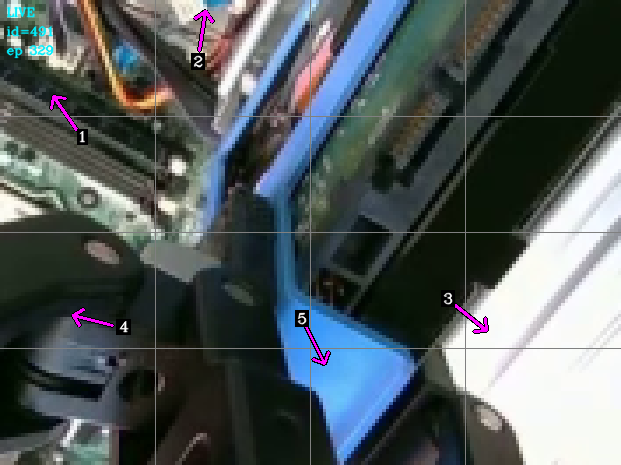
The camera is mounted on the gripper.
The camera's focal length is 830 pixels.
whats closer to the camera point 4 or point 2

Point 4 is closest.

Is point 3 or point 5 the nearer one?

Point 5 is closest.

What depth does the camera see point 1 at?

Close to 38.7 cm.

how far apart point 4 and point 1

Looks like 31.1 cm.

